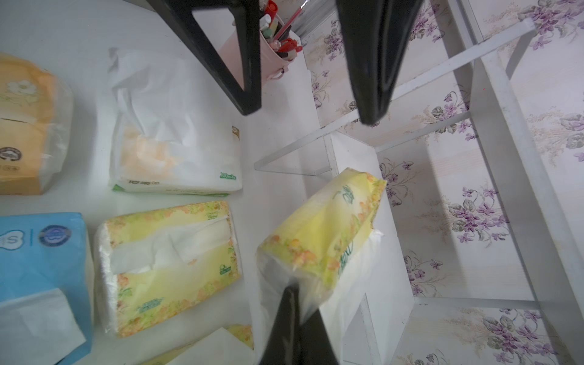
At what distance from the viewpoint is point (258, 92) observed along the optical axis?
14.5cm

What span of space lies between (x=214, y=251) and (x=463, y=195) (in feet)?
1.74

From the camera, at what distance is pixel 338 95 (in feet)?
2.10

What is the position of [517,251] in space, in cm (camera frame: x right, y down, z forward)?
(45.4, 13.3, 41.5)

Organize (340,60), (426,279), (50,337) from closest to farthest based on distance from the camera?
(50,337), (426,279), (340,60)

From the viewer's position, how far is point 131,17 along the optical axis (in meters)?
0.28

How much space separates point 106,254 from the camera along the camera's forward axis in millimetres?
170

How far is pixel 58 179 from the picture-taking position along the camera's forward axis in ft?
0.62

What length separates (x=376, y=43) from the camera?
0.211 feet

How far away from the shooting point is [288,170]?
18.19 inches

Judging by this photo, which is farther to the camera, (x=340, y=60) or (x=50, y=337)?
(x=340, y=60)

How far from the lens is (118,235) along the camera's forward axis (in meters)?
0.17

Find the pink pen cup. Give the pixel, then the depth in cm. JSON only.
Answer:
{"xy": [271, 60], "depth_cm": 33.3}

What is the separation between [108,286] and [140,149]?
4.67 inches

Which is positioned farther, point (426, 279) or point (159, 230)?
point (426, 279)

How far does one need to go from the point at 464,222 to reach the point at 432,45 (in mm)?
399

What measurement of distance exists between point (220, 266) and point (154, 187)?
109mm

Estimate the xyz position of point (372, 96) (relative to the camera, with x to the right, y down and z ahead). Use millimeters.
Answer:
(29, -29, 76)
